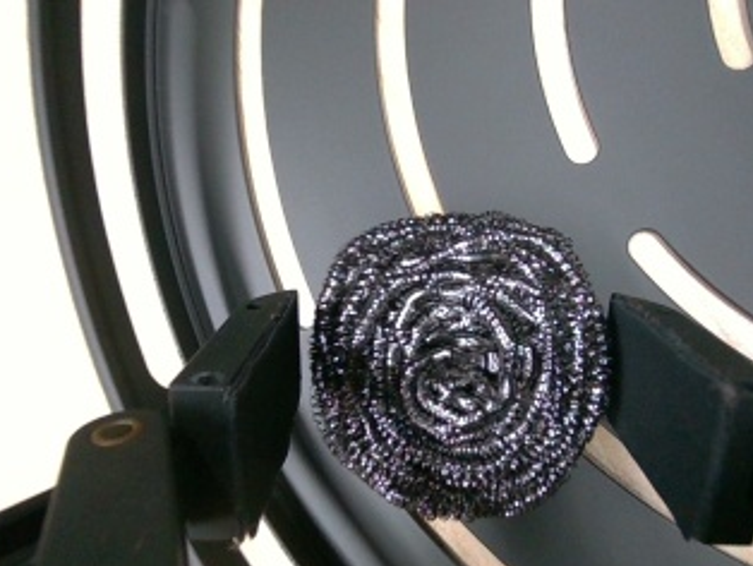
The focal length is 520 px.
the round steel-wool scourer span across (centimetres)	5
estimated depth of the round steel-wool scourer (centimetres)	8
